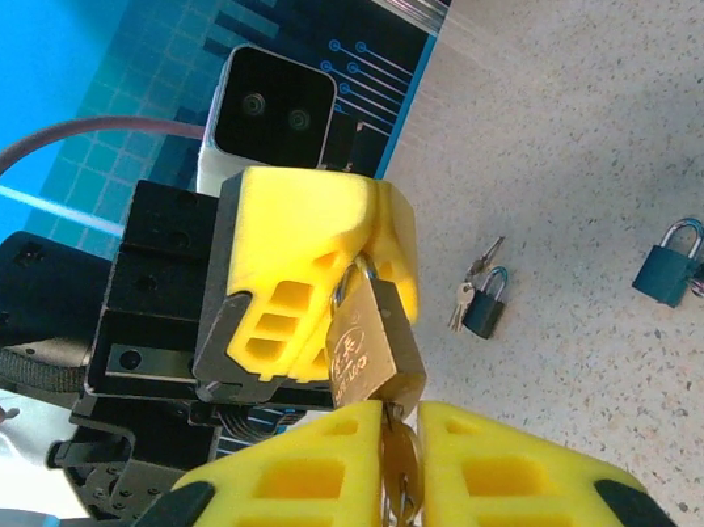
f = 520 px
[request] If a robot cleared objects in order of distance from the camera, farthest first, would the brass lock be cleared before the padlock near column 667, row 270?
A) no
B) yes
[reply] A) no
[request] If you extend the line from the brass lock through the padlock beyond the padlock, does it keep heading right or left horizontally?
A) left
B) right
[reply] B) right
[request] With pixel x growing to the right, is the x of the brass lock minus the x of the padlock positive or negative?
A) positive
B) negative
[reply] B) negative
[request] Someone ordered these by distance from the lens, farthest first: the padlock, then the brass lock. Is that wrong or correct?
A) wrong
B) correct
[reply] B) correct
